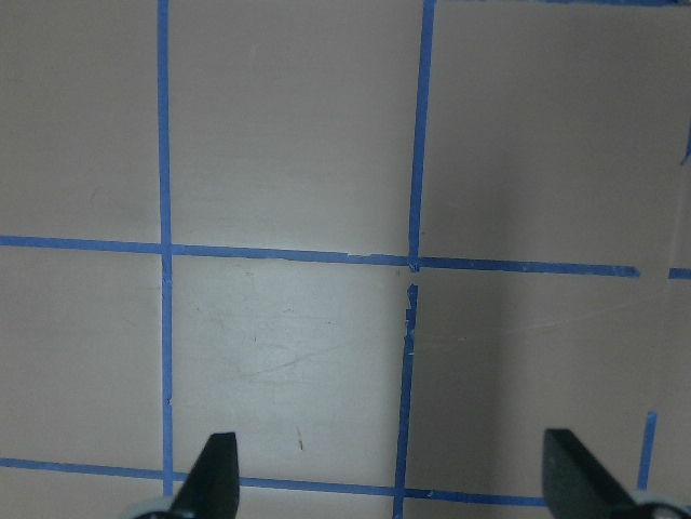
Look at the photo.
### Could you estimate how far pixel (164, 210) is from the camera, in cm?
It's about 48.1 centimetres away.

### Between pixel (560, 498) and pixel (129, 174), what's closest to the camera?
That's pixel (560, 498).

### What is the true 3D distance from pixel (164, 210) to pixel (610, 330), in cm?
I'd say 44.1 centimetres.

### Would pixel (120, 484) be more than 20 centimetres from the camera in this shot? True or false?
True.

